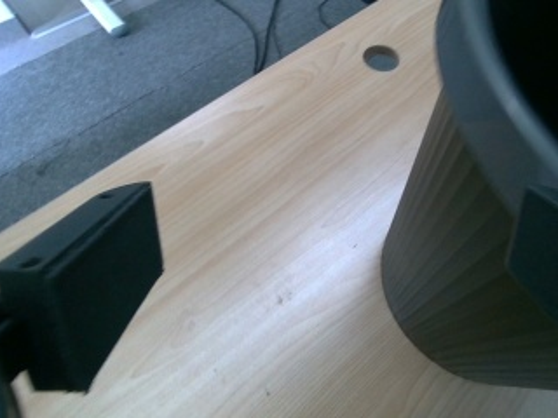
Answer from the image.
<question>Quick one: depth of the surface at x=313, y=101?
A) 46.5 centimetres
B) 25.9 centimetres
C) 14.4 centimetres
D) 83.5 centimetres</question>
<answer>A) 46.5 centimetres</answer>
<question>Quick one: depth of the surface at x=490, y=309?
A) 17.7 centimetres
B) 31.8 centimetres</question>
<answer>A) 17.7 centimetres</answer>
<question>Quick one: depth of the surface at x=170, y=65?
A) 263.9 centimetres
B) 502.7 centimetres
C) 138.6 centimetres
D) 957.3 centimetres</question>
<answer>C) 138.6 centimetres</answer>
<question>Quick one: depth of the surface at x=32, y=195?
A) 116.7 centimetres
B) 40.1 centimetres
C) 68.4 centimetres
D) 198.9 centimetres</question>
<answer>A) 116.7 centimetres</answer>
